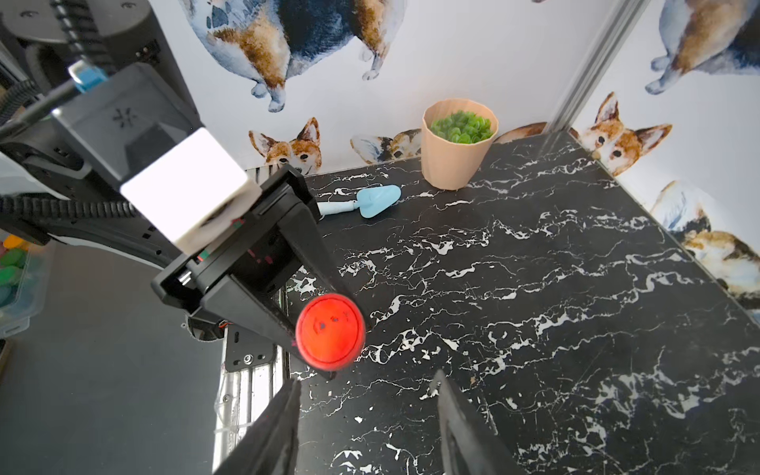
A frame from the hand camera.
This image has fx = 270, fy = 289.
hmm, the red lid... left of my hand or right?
left
